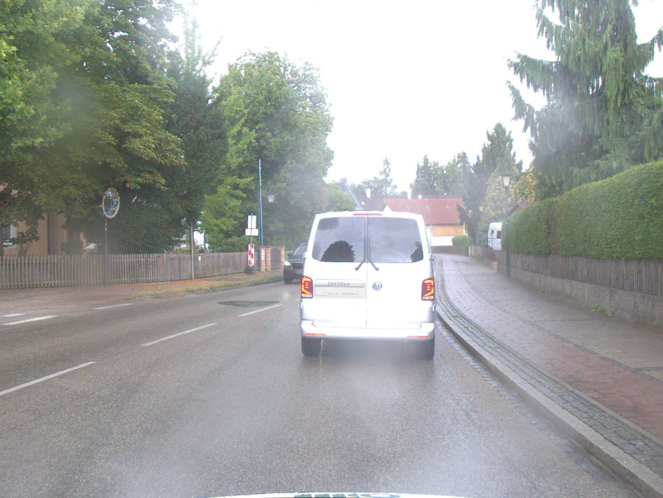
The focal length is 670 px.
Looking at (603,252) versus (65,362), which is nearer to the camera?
(65,362)

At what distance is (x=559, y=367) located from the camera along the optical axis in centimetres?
797

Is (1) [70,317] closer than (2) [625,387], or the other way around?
(2) [625,387]

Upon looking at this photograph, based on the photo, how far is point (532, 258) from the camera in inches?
869

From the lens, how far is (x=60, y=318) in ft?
45.2

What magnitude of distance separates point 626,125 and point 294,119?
26.9 m

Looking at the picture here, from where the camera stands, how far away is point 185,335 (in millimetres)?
11434

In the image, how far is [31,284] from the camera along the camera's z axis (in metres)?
20.7

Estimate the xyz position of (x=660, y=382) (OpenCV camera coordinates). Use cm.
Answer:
(335, 130, 693)

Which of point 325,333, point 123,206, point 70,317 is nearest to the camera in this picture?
point 325,333

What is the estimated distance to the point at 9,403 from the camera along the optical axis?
6525 millimetres

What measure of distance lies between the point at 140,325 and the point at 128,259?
35.8ft

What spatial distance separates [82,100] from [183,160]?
4.19m

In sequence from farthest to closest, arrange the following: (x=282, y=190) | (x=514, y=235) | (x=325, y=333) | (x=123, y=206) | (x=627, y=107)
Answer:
1. (x=282, y=190)
2. (x=514, y=235)
3. (x=123, y=206)
4. (x=627, y=107)
5. (x=325, y=333)

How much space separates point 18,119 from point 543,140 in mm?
14951

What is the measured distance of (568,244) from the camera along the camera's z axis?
53.8 ft

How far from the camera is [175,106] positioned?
917 inches

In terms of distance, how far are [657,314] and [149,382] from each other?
27.4 ft

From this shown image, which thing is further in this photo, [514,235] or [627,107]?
[514,235]

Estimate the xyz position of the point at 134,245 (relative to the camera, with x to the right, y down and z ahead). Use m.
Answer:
(-7.09, -0.13, 23.79)

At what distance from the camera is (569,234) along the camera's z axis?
1637 cm

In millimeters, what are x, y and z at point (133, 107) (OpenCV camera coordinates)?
(-6002, -4085, 20086)

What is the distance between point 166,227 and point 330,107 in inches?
1290
